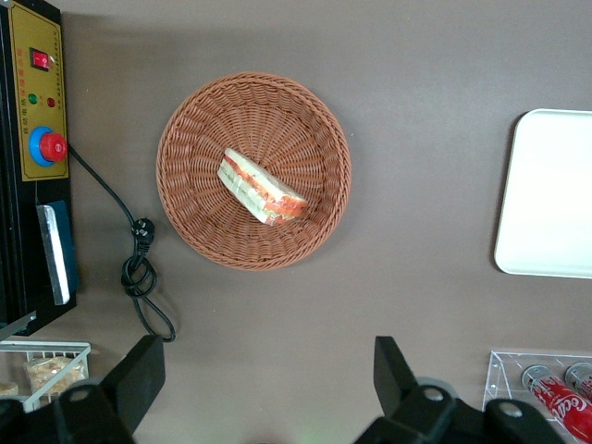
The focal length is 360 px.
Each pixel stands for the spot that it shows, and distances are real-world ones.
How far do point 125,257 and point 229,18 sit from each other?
429 millimetres

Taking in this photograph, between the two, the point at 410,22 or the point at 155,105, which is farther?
the point at 155,105

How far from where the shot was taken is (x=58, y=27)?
0.544m

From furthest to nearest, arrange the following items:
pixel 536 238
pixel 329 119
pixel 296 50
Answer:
pixel 536 238
pixel 296 50
pixel 329 119

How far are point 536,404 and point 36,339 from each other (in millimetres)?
927

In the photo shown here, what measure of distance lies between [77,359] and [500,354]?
743 mm

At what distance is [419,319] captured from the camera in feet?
2.060

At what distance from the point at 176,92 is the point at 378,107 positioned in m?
0.321

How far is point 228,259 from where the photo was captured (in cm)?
56.8

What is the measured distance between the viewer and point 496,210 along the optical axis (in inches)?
23.01

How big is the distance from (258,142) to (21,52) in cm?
33.2

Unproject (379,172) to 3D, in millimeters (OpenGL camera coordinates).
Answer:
(131, 88, -581)

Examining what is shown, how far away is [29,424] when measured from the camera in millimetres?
99

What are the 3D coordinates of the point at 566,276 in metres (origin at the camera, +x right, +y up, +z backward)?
(0.449, -0.083, -0.597)

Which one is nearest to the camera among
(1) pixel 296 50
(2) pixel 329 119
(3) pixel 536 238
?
(2) pixel 329 119

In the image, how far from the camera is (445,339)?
2.078 feet

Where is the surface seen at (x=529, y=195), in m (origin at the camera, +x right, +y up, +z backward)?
(0.373, 0.050, -0.575)

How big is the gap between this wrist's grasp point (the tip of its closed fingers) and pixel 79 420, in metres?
0.083

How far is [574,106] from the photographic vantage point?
1.801ft

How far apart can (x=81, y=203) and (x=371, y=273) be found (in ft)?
1.668

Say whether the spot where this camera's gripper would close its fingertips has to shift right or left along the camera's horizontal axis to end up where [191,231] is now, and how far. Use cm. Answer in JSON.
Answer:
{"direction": "left", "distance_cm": 15.7}

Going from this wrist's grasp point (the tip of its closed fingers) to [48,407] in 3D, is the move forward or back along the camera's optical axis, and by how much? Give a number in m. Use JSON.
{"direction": "back", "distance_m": 0.059}

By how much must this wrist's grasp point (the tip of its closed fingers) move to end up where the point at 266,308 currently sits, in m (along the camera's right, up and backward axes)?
(-0.044, -0.092, -0.471)

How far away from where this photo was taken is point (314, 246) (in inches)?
21.77

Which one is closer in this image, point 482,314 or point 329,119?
point 329,119

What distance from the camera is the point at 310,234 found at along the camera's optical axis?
1.850ft
